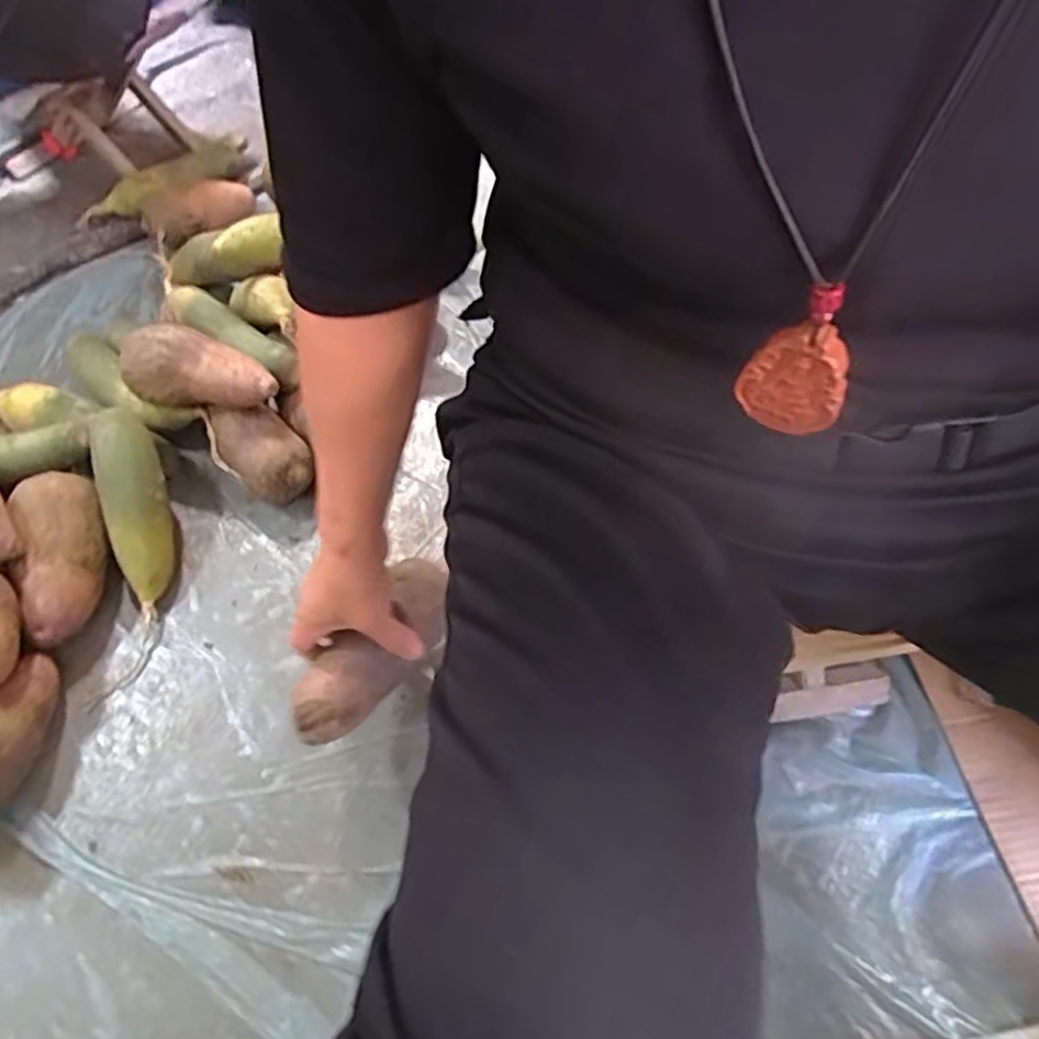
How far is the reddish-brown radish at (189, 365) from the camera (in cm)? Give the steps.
Edge pixels: (122, 375), (276, 381)
Physical size ~ 15.5 cm
Size in the image = sqrt((276 - 122)**2 + (381 - 375)**2) = 154 px
Focal length ~ 740 px
Distance = focal length * physical size / size in the image = 740 * 15.5 / 154 = 74.5 cm
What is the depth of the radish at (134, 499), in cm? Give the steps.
Edge pixels: (106, 408), (156, 610)
Physical size ~ 20.1 cm
Size in the image = sqrt((156 - 106)**2 + (610 - 408)**2) = 208 px
Distance = focal length * physical size / size in the image = 740 * 20.1 / 208 = 71.5 cm
